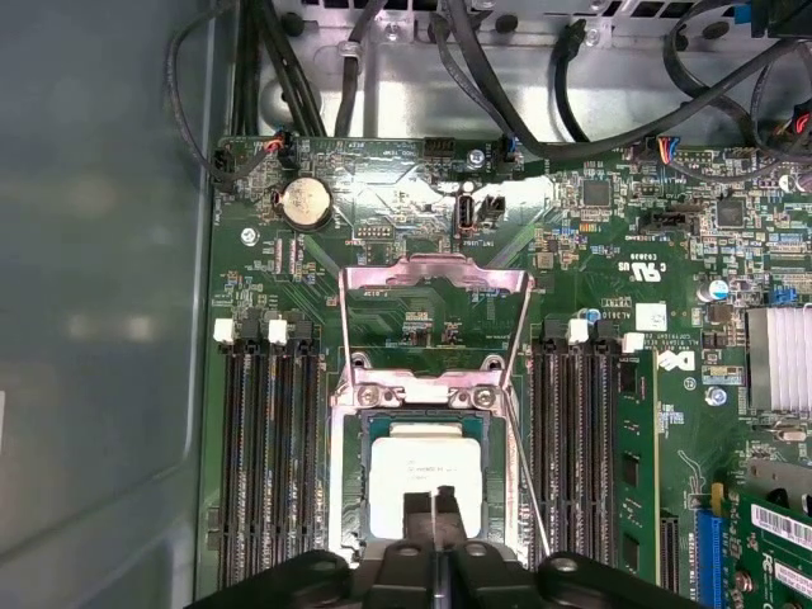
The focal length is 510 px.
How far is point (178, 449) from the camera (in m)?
0.187
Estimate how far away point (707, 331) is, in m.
0.209
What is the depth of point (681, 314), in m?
0.210
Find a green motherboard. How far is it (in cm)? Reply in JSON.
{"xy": [641, 265], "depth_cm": 21.2}
